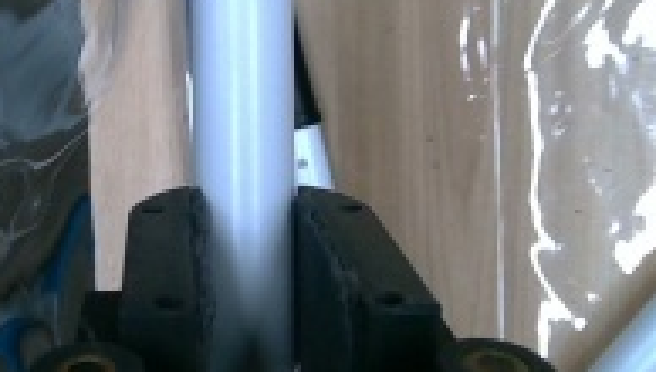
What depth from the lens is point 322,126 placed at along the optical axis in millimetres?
239

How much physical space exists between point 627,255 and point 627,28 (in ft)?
0.229

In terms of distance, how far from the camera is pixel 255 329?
0.319 feet

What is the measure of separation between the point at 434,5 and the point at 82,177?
12.7 centimetres

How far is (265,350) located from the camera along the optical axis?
97 millimetres

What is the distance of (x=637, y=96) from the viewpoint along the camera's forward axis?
24.8 cm

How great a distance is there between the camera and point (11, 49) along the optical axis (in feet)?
0.813

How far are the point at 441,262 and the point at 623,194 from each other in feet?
0.193

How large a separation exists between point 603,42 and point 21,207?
20.1 cm

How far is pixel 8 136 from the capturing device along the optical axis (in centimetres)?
25.6

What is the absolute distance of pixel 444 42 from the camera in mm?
242

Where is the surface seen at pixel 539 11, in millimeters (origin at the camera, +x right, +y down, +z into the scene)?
(63, -53, 243)

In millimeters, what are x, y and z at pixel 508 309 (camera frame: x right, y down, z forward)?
(56, 40, 252)

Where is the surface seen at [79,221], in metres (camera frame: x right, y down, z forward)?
(-0.086, 0.012, 0.243)

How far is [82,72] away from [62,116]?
0.018m

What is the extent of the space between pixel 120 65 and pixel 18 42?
0.045 meters

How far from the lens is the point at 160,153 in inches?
9.32

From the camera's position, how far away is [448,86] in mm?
243
